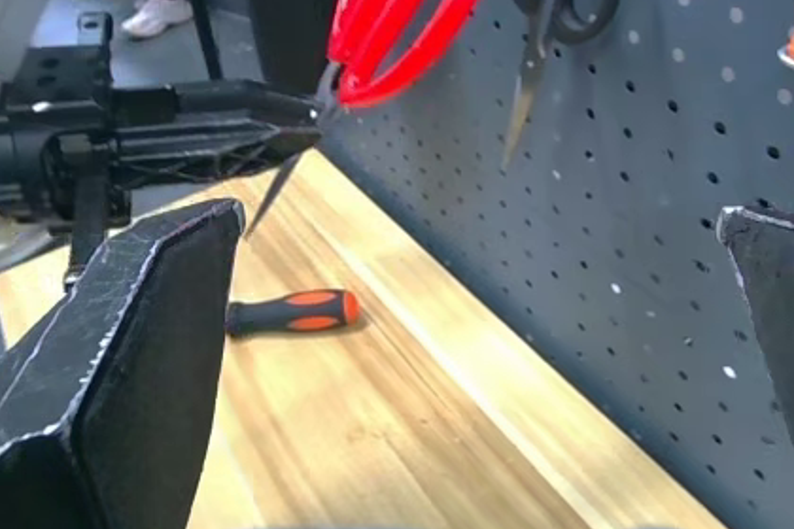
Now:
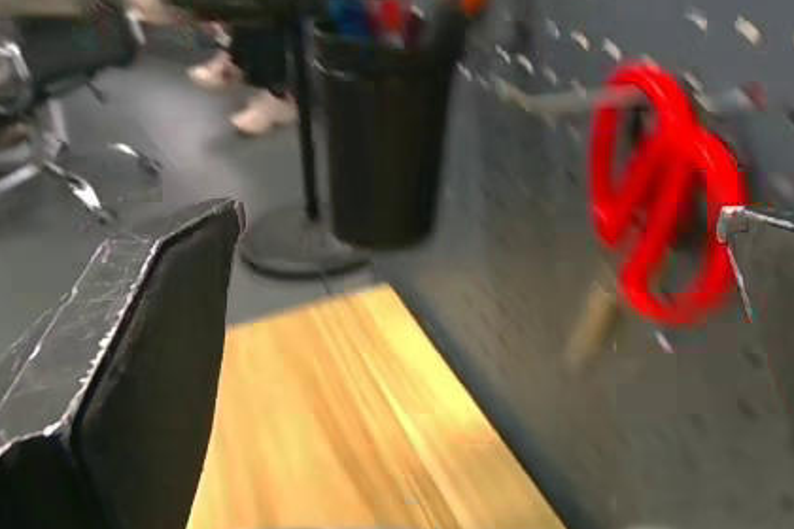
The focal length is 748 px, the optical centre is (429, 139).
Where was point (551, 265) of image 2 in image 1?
[459, 92]
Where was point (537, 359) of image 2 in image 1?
[455, 179]
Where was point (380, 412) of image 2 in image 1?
[322, 251]
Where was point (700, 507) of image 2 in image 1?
[595, 262]
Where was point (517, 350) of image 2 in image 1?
[436, 175]
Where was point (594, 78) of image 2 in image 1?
out of view
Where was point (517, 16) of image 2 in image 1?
out of view
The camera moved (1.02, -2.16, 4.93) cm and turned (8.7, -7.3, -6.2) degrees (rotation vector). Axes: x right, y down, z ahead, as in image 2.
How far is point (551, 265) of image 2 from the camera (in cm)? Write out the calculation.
Match in image 1: (459, 92)
Lens distortion: small
Without the rotation = (459, 92) rotated by (-8.7, 7.3, 6.2) degrees = (554, 215)
Shift in y = 215 - 265 = -50 px
Pixels from centre = 215 - 139 = 76 px
Depth = (focal length * move down - pixels from centre * move ahead) / shift = (748 * (-2.16) - 76 * 4.93) / (-50) = (-1615.68 - 374.68) / (-50) = -1990.36 / (-50) = 39.8 cm
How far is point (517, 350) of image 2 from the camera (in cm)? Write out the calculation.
Match in image 1: (436, 175)
Lens distortion: small
Without the rotation = (436, 175) rotated by (-8.7, 7.3, 6.2) degrees = (523, 297)
Shift in y = 297 - 350 = -53 px
Pixels from centre = 297 - 139 = 158 px
Depth = (focal length * move down - pixels from centre * move ahead) / shift = (748 * (-2.16) - 158 * 4.93) / (-53) = (-1615.68 - 778.94) / (-53) = -2394.62 / (-53) = 45.2 cm
